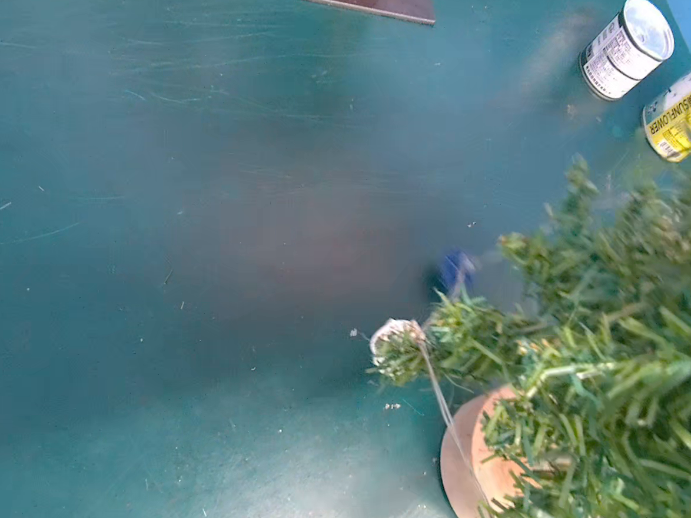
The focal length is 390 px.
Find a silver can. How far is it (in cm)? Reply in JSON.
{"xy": [634, 44], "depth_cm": 42.6}
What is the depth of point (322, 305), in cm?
29.7
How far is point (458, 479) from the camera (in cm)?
29.7
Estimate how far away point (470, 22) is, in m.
0.42
